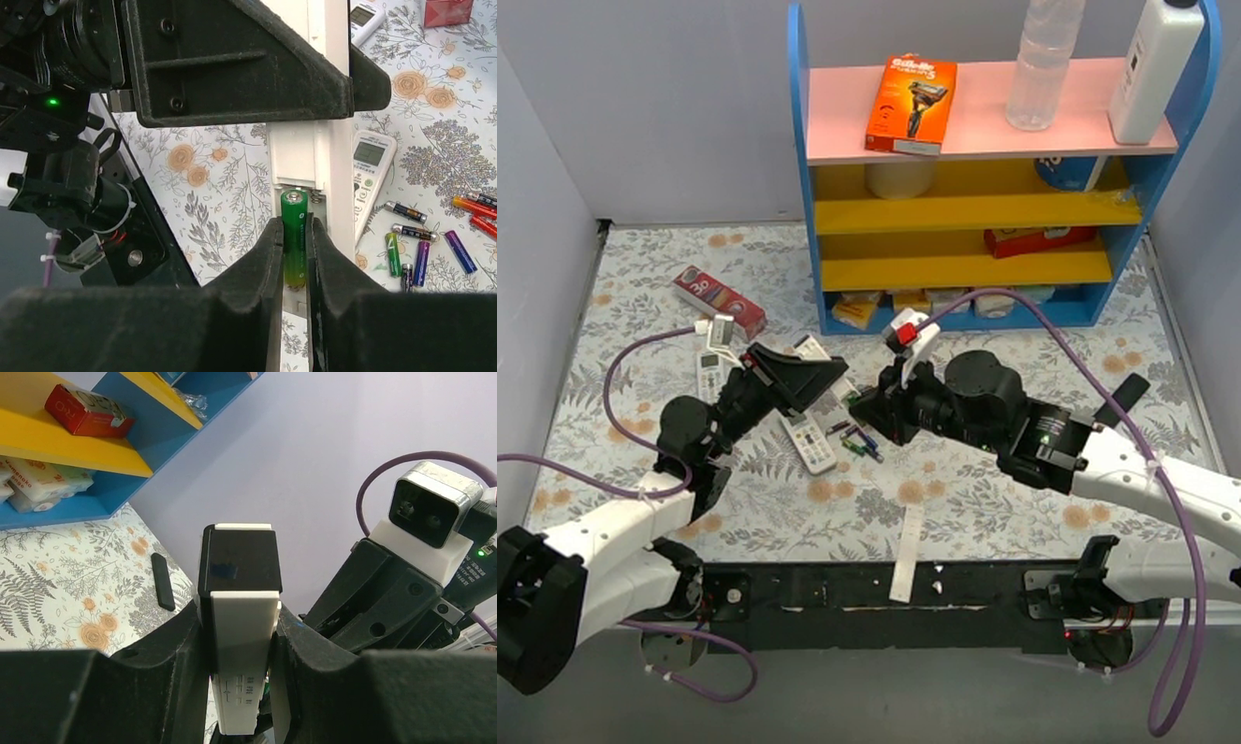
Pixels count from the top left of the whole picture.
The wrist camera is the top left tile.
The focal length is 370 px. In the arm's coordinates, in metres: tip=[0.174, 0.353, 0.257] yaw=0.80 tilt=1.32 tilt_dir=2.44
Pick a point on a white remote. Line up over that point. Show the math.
White remote: pixel (300, 153)
Going straight down, the gripper lands at: (296, 226)
Gap right in the image: about 0.007 m
Gap up in the image: about 0.021 m
Image right, in the arm's axes = (cos(yaw), sin(yaw)) = (cos(0.80), sin(0.80)) = (0.697, 0.717)
Image up, in the arm's axes = (-sin(yaw), cos(yaw)) = (-0.717, 0.697)
Move = gap right * image right + gap up * image up = 0.007 * (0.697, 0.717) + 0.021 * (-0.717, 0.697) = (-0.010, 0.020) m
New position = tip + move = (0.174, 0.353) + (-0.010, 0.020) = (0.164, 0.373) m
Distance to move = sqrt((-0.010)^2 + 0.020^2) = 0.022 m
Already lined up (within 0.02 m)? 0.022 >= 0.02, so no
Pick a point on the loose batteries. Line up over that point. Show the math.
Loose batteries: pixel (412, 232)
Going straight down, the gripper lands at: (296, 226)
Gap right in the image: about 0.055 m
Gap up in the image: about 0.062 m
Image right, in the arm's axes = (cos(yaw), sin(yaw)) = (cos(0.80), sin(0.80)) = (0.697, 0.717)
Image up, in the arm's axes = (-sin(yaw), cos(yaw)) = (-0.717, 0.697)
Move = gap right * image right + gap up * image up = 0.055 * (0.697, 0.717) + 0.062 * (-0.717, 0.697) = (-0.006, 0.083) m
New position = tip + move = (0.174, 0.353) + (-0.006, 0.083) = (0.168, 0.436) m
Distance to move = sqrt((-0.006)^2 + 0.083^2) = 0.083 m
Already lined up (within 0.02 m)? 0.083 >= 0.02, so no
